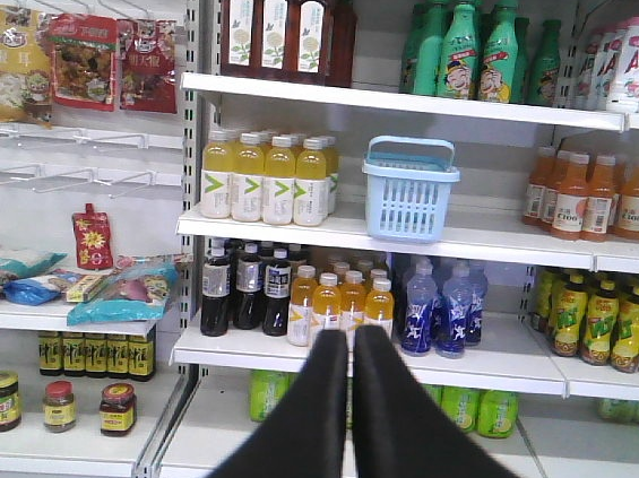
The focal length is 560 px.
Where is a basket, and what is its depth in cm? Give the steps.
Position in the image: (407, 210)
Edge pixels: (366, 186), (451, 193)
Size in the image = √((451 - 366)² + (193 - 186)²) = 85 px
Real size ≈ 16.8 cm
Distance from the camera = focal length · real size / size in the image = 560 · 16.8 / 85 = 110.7 cm
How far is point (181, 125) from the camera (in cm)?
144.0
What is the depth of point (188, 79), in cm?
107.0
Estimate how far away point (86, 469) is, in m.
1.20
